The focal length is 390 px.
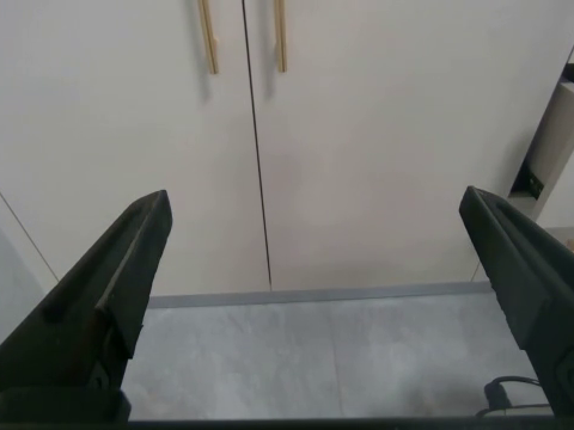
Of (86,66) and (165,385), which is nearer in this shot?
(86,66)

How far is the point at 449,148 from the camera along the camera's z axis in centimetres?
58.9

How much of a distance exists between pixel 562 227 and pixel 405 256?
285mm

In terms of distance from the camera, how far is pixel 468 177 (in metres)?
0.626

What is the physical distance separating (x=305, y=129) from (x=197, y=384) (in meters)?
0.542

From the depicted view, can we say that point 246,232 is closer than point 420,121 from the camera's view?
No

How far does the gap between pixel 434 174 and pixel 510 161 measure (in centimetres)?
11.6

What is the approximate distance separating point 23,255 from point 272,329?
1.656 ft

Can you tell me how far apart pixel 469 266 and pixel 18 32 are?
2.704 feet

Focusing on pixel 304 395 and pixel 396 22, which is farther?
pixel 304 395

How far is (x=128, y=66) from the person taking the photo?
1.647 feet

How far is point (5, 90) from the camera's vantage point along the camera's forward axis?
0.527 m

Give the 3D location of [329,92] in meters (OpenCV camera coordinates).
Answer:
(0.057, -0.164, 0.526)

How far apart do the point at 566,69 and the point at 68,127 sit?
0.713 meters

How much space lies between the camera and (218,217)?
67.5cm

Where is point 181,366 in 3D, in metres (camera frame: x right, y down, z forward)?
(-0.217, 0.311, 0.800)

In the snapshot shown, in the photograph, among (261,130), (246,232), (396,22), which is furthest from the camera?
(246,232)

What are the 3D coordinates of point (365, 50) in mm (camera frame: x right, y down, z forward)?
(98, -206, 491)

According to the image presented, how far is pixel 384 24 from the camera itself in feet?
1.542

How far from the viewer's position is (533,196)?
0.707m

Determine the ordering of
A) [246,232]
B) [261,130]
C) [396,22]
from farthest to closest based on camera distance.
[246,232]
[261,130]
[396,22]

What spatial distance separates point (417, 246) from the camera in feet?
2.409

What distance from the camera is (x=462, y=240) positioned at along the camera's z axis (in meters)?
0.727
